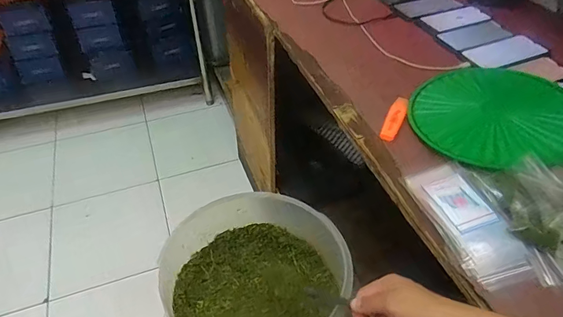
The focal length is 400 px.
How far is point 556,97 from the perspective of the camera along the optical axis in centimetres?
63.4

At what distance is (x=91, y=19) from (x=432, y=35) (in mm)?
1575

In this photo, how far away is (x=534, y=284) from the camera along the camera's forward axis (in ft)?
1.486

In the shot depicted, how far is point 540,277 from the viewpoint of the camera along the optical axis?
458mm

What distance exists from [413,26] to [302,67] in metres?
0.295

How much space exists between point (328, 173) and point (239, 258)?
0.599m

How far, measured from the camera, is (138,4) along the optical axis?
1.786m

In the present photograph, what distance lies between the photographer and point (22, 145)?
187.5 cm

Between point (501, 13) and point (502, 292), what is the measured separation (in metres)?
0.819

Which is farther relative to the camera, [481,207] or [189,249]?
[189,249]

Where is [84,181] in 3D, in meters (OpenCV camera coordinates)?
(-0.915, 0.109, 1.855)

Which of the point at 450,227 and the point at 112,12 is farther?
the point at 112,12

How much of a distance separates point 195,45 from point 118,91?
18.40 inches

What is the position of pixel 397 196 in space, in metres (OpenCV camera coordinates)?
(0.162, 0.053, 0.555)

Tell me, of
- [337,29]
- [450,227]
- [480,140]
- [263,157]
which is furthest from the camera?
[263,157]

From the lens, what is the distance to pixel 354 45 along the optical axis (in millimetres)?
807

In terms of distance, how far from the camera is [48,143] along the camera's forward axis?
191.2cm

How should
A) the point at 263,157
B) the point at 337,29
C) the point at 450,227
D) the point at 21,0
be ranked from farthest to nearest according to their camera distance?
the point at 21,0 → the point at 263,157 → the point at 337,29 → the point at 450,227

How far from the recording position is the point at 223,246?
2.093 feet

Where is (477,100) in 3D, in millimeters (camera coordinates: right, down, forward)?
(325, -95, 663)

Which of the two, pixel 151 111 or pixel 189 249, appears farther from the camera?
pixel 151 111

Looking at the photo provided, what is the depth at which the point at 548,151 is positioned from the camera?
1.834 feet

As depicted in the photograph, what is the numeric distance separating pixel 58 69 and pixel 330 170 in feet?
4.831
